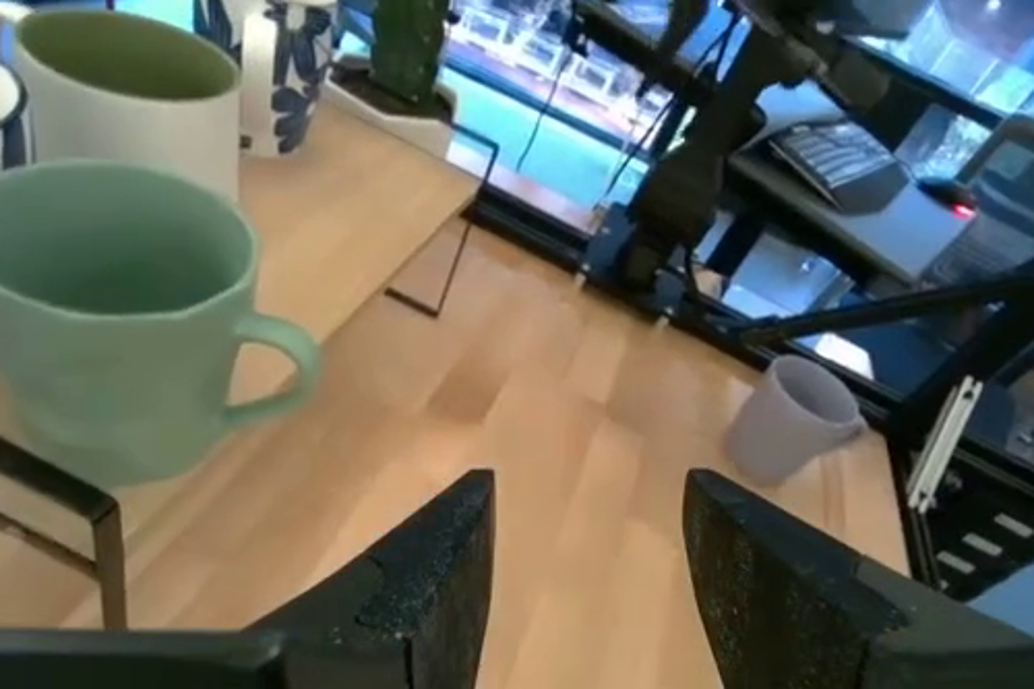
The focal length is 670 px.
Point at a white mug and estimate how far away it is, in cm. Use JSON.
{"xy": [139, 79], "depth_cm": 34.7}
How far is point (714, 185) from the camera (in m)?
0.687
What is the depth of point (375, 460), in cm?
50.3
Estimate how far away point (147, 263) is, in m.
0.258
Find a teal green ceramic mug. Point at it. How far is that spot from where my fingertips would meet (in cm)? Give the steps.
Where the fingertips would meet: at (587, 494), depth ~ 11.0 cm
Teal green ceramic mug: at (102, 249), depth ~ 24.9 cm
Ahead = object depth - fingertip depth = 24.9 - 11.0 = 13.9 cm
Right of the fingertips ~ -16.9 cm
Down from the fingertips ~ -6.7 cm
Distance = sqrt(ahead**2 + right**2 + down**2) = sqrt(13.9**2 + (-16.9)**2 + (-6.7)**2) = 22.9 cm
